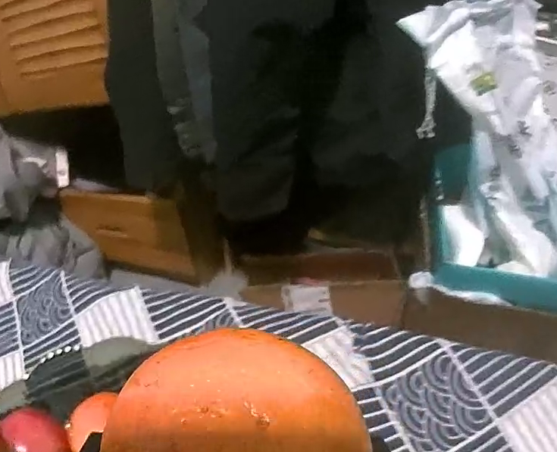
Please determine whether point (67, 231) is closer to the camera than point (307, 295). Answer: nope
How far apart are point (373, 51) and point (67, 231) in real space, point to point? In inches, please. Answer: 29.5
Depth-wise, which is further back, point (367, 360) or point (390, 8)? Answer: point (390, 8)
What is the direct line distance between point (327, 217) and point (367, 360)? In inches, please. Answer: 21.3
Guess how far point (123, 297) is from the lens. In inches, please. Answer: 17.2
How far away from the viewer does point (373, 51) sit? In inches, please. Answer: 22.0
